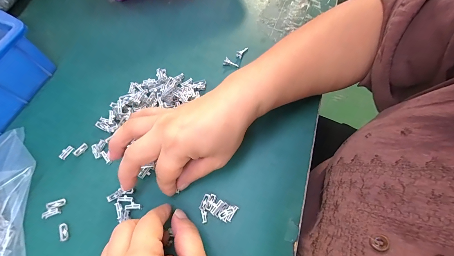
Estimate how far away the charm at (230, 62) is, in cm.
30.9
